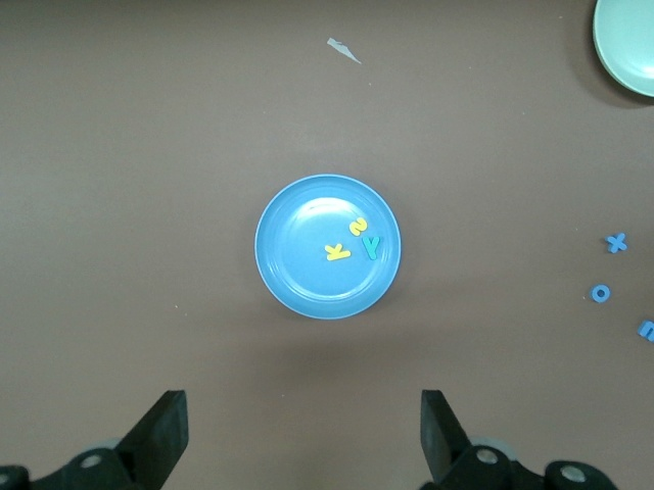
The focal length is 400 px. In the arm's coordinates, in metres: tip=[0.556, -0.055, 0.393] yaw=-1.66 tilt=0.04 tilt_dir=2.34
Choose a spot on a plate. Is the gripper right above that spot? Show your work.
Plate: at (329, 246)
Where the gripper would land: (330, 260)
Gap right in the picture ≈ -0.002 m
Gap up in the picture ≈ 0.020 m
Picture right, in the arm's axes = (cos(yaw), sin(yaw)) = (cos(-1.66), sin(-1.66)) = (-0.089, -0.996)
Picture up, in the arm's axes = (-sin(yaw), cos(yaw)) = (0.996, -0.089)
Move = gap right × picture right + gap up × picture up = -0.002 × (-0.089, -0.996) + 0.020 × (0.996, -0.089) = (0.020, 0.000) m
Goal = tip + move = (0.556, -0.055) + (0.020, 0.000) = (0.576, -0.055) m
Distance to move = √(0.020² + 0.000²) = 0.02000 m
Lined up (within 0.02 m)? 0.02000 ≥ 0.02, so no
